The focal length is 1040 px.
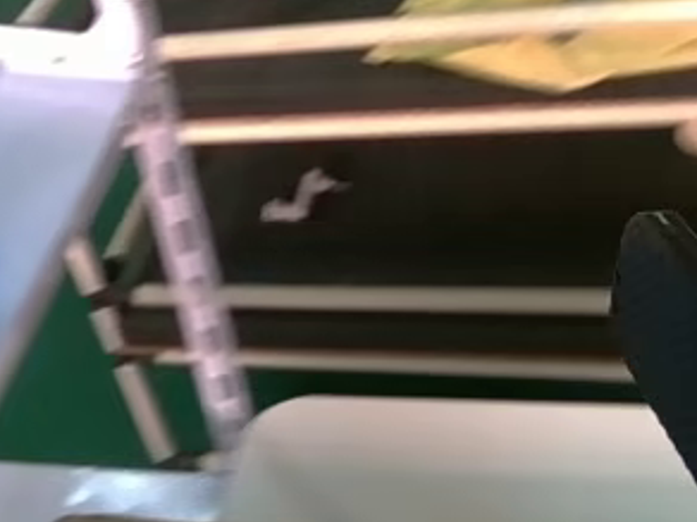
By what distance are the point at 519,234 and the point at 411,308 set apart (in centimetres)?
19.0

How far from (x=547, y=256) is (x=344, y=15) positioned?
43.9 cm

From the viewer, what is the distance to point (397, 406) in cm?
77.3

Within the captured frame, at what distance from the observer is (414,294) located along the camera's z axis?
138.2 centimetres

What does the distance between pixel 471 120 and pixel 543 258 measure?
0.395 meters

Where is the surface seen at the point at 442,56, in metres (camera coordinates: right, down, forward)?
(0.096, -0.216, 1.097)

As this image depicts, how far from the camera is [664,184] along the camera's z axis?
1.513 meters

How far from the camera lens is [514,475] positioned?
2.399 ft

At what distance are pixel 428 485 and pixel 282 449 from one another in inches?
4.08

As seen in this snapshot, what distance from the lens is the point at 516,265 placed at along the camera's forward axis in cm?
140.6

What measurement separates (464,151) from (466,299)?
31.1cm

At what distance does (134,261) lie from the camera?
145.4cm

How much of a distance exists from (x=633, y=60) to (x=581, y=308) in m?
0.425

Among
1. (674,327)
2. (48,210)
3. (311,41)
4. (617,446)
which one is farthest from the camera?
(311,41)

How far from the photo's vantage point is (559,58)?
1054 mm

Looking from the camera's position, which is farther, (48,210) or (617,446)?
(617,446)

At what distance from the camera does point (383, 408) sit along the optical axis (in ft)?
2.531

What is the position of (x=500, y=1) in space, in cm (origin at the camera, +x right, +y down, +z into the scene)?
(15.8, -27.8, 111.6)

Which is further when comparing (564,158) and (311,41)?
(564,158)

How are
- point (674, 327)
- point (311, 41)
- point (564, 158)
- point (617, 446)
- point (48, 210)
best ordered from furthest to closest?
point (564, 158)
point (311, 41)
point (617, 446)
point (48, 210)
point (674, 327)

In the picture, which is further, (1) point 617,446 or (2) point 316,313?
(2) point 316,313

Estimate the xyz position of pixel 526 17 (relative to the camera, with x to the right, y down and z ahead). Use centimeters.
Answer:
(17.3, -24.3, 104.8)

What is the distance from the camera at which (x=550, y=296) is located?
1370mm
